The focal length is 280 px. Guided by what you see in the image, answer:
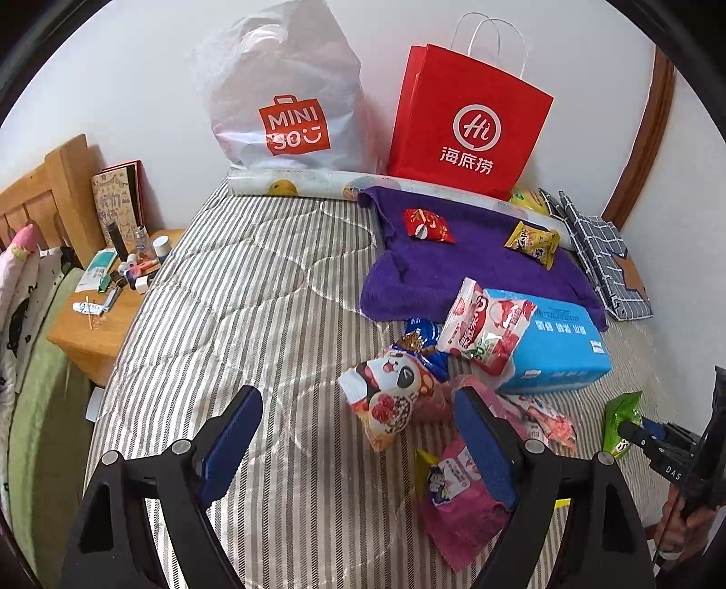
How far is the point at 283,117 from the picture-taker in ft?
1.00

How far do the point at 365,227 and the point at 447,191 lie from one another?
0.15m

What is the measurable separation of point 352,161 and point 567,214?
465 mm

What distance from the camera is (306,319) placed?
0.809ft

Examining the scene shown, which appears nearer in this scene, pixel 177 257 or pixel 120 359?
pixel 120 359

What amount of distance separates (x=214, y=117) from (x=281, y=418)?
0.41 meters

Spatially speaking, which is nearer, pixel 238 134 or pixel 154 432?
pixel 154 432

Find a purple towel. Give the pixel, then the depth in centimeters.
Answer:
(459, 267), 32.8 centimeters

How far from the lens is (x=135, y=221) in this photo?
487 mm

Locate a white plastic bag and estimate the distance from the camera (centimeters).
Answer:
(289, 90), 26.4 centimeters

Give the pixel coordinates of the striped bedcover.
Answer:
(236,290)

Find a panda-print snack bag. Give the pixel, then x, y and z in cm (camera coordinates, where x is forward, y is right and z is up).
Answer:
(394, 398), at (15.2, 2.1, -4.7)

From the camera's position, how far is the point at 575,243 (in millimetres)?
423

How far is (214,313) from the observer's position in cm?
23.5

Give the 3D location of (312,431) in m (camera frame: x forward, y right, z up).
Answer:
(0.183, -0.032, -0.083)

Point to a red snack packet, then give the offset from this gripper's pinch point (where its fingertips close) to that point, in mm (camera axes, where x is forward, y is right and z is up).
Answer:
(427, 226), offset (210, 89, 149)

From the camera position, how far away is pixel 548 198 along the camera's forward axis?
1.608 feet

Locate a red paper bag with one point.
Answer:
(468, 131)

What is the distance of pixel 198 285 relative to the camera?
0.25m

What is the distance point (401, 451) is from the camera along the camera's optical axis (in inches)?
7.22

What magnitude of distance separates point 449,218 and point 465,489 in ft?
1.21

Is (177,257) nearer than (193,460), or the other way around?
(193,460)

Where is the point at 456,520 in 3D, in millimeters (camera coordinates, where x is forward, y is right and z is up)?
(121, 56, -118)
